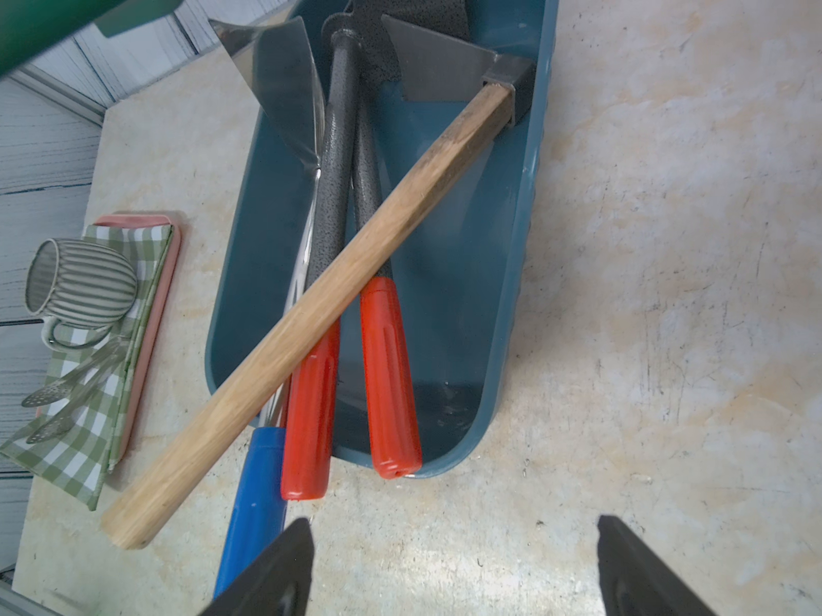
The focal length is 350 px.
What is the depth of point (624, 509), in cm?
21.1
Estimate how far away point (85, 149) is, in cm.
60.9
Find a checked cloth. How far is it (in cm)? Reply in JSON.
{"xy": [72, 464], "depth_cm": 41.7}
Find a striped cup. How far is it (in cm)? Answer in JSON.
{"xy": [86, 283], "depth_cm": 39.7}
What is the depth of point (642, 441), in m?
0.212
